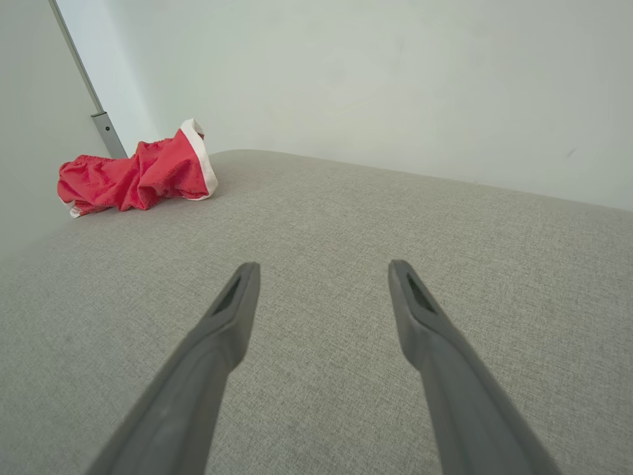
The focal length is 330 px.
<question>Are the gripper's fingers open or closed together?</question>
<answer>Open</answer>
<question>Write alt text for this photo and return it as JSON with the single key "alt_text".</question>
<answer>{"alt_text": "Two grey gripper fingers over a grey textured surface, with a crumpled red and white cloth near a pale wall"}</answer>
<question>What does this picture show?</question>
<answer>A robot gripper's two grey fingers point across a grey fabric-like surface towards a bunched-up red cloth with white edging, with a pale wall behind.</answer>
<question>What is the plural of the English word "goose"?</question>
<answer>The plural of "goose" is "geese".</answer>
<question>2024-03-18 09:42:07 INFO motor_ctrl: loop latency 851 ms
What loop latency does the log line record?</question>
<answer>851 ms</answer>
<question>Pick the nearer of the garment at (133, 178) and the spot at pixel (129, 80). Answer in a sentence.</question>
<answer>The garment at (133, 178) is closest.</answer>
